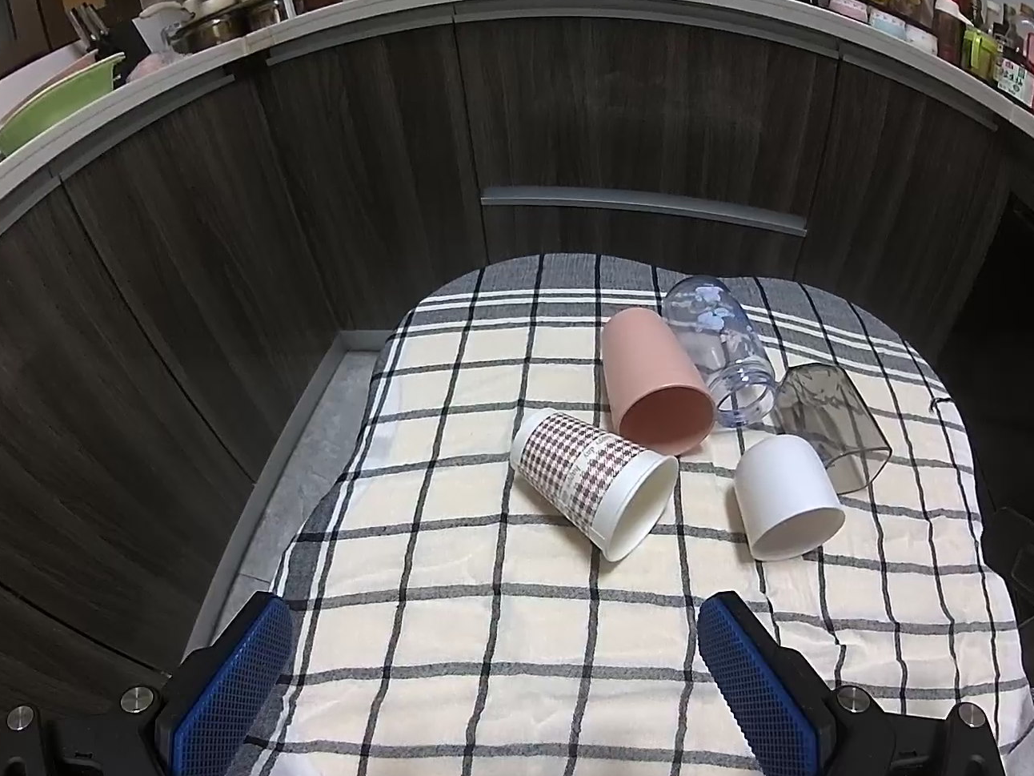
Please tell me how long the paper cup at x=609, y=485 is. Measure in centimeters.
I'd say 11.0 cm.
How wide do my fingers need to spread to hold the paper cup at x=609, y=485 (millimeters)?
Best guess: 59 mm.
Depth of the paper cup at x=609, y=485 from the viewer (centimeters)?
The paper cup at x=609, y=485 sits about 27.4 cm away.
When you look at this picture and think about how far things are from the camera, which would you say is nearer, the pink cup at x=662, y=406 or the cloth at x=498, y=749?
The cloth.
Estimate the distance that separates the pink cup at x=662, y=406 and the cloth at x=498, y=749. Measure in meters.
Around 0.269 m.
